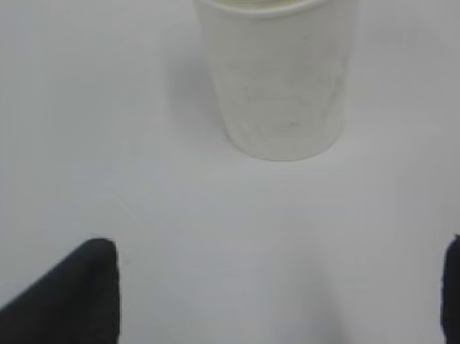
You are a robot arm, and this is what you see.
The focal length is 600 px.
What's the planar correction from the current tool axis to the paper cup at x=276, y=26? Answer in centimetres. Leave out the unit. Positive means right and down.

-0.1, -3.2

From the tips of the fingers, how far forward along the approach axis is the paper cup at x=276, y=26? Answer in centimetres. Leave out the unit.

9.1

